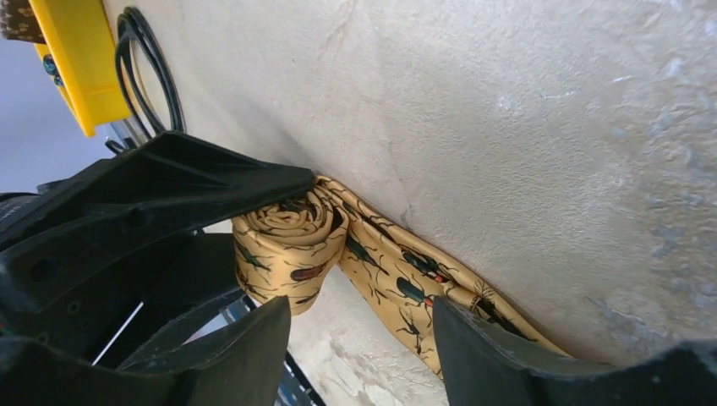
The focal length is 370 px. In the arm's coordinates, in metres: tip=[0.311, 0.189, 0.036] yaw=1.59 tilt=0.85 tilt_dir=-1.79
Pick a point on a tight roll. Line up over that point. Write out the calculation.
Tight roll: pixel (287, 241)
Where the gripper would land: (398, 271)
Error right in the image ≈ -0.039 m
Error up in the image ≈ 0.010 m
Image right, in the arm's axes = (cos(yaw), sin(yaw)) = (cos(1.59), sin(1.59)) = (-0.019, 1.000)
Image up, in the arm's axes = (-sin(yaw), cos(yaw)) = (-1.000, -0.019)
Move = error right · image right + error up · image up = -0.039 · (-0.019, 1.000) + 0.010 · (-1.000, -0.019) = (-0.009, -0.039) m
Target = tip + move = (0.311, 0.189) + (-0.009, -0.039) = (0.302, 0.150) m
Length of the move = √((-0.009)² + (-0.039)²) = 0.040 m
Lined up before moving (within 0.02 m)? 0.040 ≥ 0.02, so no
